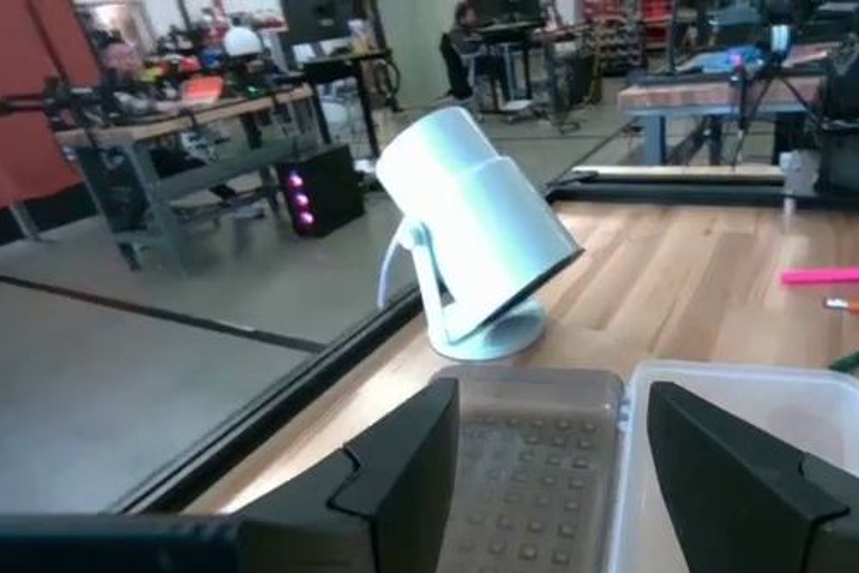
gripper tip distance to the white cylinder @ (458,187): 31.8 cm
